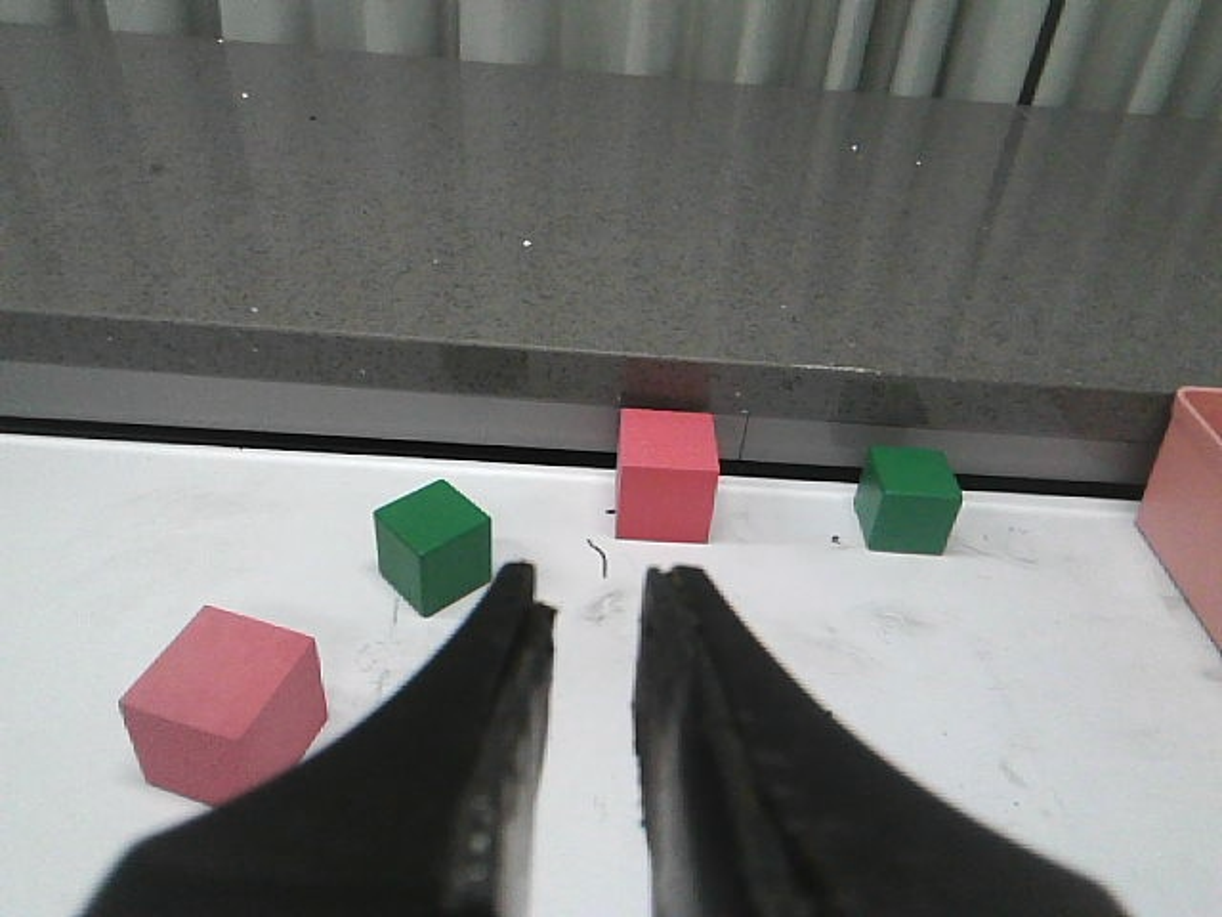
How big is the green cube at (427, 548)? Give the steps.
True size ≈ 7.2 cm
Endpoints: (382, 574), (486, 515)
Size in pixels = √((486 - 382)² + (574 - 515)²) = 120 px
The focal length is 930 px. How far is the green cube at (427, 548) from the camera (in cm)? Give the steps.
Distance = focal length × true size / size in pixels = 930 × 7.2 / 120 = 55.8 cm
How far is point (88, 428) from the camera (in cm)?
64.5
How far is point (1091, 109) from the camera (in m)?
1.121
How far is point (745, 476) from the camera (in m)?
0.652
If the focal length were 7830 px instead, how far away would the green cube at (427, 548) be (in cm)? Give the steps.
Distance = focal length × true size / size in pixels = 7830 × 7.2 / 120 = 469.8 cm
